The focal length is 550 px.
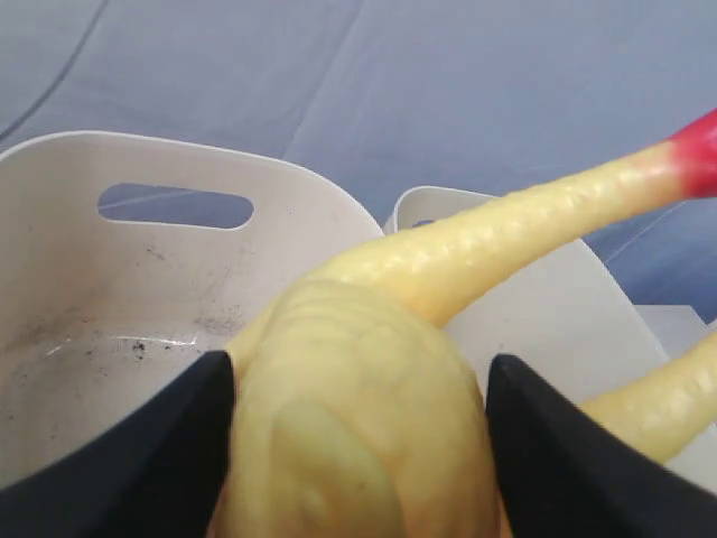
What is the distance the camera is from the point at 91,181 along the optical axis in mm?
240

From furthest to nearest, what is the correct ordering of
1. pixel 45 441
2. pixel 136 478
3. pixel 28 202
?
pixel 45 441
pixel 28 202
pixel 136 478

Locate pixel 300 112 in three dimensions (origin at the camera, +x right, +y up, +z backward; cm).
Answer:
(-4.4, 10.2, -43.4)

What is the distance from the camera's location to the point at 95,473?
7.2 centimetres

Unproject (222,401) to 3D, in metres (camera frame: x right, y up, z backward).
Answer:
(-0.026, -0.031, -0.107)

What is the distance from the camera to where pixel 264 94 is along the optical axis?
1.346 ft

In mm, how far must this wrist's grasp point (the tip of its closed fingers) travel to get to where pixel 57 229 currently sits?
192

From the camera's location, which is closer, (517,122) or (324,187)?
(324,187)

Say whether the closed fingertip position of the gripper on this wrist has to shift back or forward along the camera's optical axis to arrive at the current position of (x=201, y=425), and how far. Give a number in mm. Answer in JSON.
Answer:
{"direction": "back", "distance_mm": 23}

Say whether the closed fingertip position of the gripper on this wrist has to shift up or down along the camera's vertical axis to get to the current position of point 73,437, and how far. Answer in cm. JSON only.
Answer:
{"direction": "down", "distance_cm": 6.8}

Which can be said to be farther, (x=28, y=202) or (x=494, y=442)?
(x=28, y=202)

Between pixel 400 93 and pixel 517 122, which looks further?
pixel 517 122

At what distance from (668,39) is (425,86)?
0.231 meters

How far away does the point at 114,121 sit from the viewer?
404mm

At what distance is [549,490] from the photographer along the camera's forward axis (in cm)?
8.6

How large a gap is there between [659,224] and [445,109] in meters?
0.481

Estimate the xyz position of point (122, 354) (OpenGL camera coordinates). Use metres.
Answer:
(-0.138, -0.066, -0.328)

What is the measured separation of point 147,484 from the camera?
2.92 inches

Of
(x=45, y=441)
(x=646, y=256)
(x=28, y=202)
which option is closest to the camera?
(x=28, y=202)

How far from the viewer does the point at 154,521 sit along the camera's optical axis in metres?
0.077

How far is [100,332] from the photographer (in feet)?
1.065

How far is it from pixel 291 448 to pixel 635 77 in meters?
0.544

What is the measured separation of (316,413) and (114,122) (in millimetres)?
380

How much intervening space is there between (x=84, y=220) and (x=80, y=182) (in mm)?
26

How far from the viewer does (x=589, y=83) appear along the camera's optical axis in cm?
50.7

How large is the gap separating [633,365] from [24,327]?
353mm

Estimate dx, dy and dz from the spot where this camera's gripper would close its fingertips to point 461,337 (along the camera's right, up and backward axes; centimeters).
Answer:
(8.6, -4.8, -34.4)
